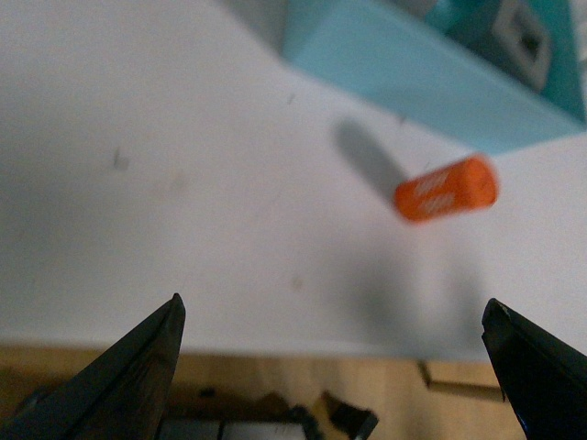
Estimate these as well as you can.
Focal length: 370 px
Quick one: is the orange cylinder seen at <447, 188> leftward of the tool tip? nope
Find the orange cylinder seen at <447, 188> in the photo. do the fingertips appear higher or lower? In the photo, the fingertips appear lower than the orange cylinder seen at <447, 188>.
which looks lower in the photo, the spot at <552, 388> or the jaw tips The spot at <552, 388> is lower in the photo.
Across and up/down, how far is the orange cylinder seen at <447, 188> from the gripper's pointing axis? It's 0.12 m to the right and 0.06 m down.
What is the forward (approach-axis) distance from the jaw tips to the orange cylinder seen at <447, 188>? Roughly 0.20 m ahead of the tips.
